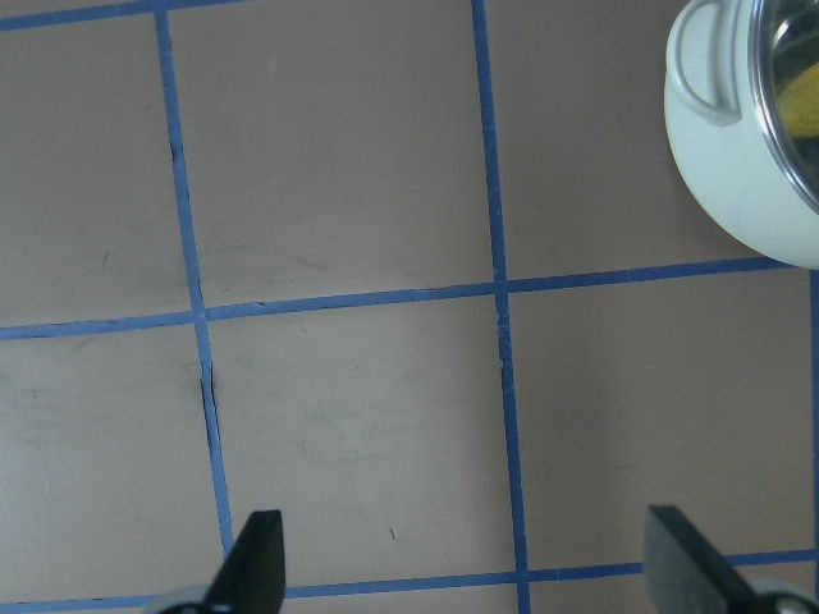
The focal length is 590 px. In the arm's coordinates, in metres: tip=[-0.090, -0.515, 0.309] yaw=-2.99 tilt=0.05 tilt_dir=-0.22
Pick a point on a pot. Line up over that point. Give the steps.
Pot: pixel (740, 56)
Spot straight below the gripper: (446, 348)
Offset right in the image: about 0.157 m
Offset up in the image: about 0.177 m
Image right, in the arm's axes = (cos(yaw), sin(yaw)) = (cos(-2.99), sin(-2.99)) = (-0.989, -0.151)
Image up, in the arm's axes = (-sin(yaw), cos(yaw)) = (0.151, -0.989)
Move = offset right * image right + offset up * image up = 0.157 * (-0.989, -0.151) + 0.177 * (0.151, -0.989) = (-0.129, -0.199) m
Target = tip + move = (-0.090, -0.515) + (-0.129, -0.199) = (-0.219, -0.714) m
Length of the move = sqrt((-0.129)^2 + (-0.199)^2) = 0.237 m
Already lined up (within 0.02 m)? 0.237 >= 0.02, so no
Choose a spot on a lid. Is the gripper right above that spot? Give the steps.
Lid: pixel (795, 96)
Spot straight below the gripper: (446, 348)
Offset right in the image: about 0.210 m
Offset up in the image: about 0.167 m
Image right, in the arm's axes = (cos(yaw), sin(yaw)) = (cos(-2.99), sin(-2.99)) = (-0.989, -0.151)
Image up, in the arm's axes = (-sin(yaw), cos(yaw)) = (0.151, -0.989)
Move = offset right * image right + offset up * image up = 0.210 * (-0.989, -0.151) + 0.167 * (0.151, -0.989) = (-0.182, -0.197) m
Target = tip + move = (-0.090, -0.515) + (-0.182, -0.197) = (-0.272, -0.712) m
Length of the move = sqrt((-0.182)^2 + (-0.197)^2) = 0.268 m
Lined up (within 0.02 m)? 0.268 >= 0.02, so no
